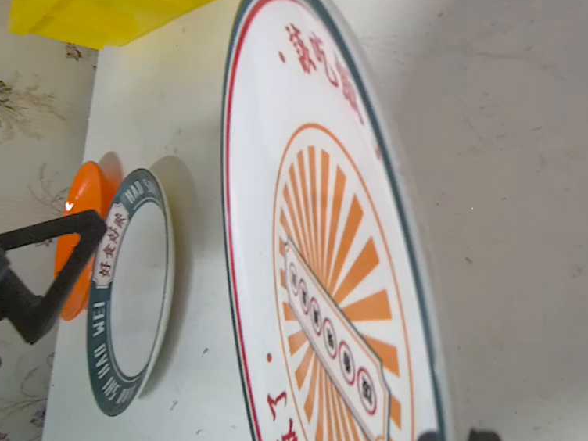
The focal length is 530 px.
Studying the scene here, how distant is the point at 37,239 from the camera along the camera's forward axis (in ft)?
1.182

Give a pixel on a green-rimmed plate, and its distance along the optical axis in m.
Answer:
(130, 291), 0.517 m

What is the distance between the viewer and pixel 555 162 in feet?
0.561

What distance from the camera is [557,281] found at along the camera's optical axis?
16.8cm

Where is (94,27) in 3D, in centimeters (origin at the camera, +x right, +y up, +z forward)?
(-18.4, 17.9, 57.5)

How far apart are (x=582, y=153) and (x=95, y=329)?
48.0 cm

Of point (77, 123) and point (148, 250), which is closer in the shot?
point (148, 250)

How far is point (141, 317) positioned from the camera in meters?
0.490

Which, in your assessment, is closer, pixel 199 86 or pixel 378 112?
pixel 378 112

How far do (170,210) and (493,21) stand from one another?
33.5cm

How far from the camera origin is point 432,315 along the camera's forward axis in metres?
0.078

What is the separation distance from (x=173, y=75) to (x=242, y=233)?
32.2 centimetres

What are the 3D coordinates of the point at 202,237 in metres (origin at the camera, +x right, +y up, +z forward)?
(-0.059, -0.009, 0.420)

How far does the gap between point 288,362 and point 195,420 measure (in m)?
0.214

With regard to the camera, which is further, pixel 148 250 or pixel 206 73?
pixel 148 250

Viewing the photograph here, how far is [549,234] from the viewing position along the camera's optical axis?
17.2cm

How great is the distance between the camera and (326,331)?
6.60 inches

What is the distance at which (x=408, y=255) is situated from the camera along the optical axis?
3.16 inches
